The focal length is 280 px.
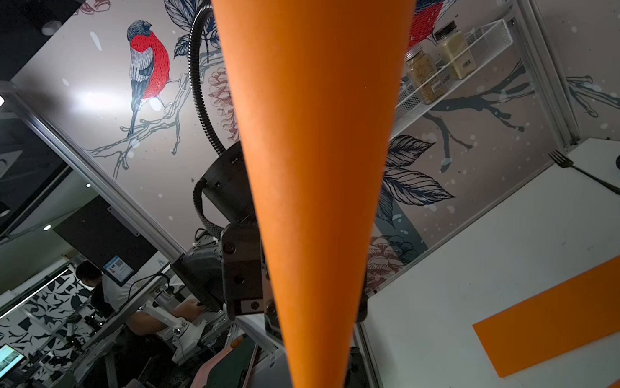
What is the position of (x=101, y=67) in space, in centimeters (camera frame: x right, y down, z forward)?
(-48.5, -27.3, 67.9)

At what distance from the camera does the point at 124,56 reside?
2.219 feet

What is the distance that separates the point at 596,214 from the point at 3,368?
4.08m

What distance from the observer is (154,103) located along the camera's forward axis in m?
0.70

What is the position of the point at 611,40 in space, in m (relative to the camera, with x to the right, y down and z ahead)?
(0.601, -0.283, 0.565)

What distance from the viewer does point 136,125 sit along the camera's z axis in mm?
715

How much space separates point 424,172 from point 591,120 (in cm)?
40.4

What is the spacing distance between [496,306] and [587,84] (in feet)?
1.77

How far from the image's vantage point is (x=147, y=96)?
2.296 feet

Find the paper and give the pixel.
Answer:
[316, 179]

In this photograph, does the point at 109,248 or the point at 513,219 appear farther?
the point at 109,248

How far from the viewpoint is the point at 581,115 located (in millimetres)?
710

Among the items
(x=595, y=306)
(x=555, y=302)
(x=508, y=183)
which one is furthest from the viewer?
(x=508, y=183)

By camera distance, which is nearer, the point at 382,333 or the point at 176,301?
the point at 382,333

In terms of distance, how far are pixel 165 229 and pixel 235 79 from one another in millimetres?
830

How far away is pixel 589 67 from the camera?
24.87 inches

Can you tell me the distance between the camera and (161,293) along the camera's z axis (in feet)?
3.10

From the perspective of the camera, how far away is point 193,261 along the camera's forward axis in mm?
466
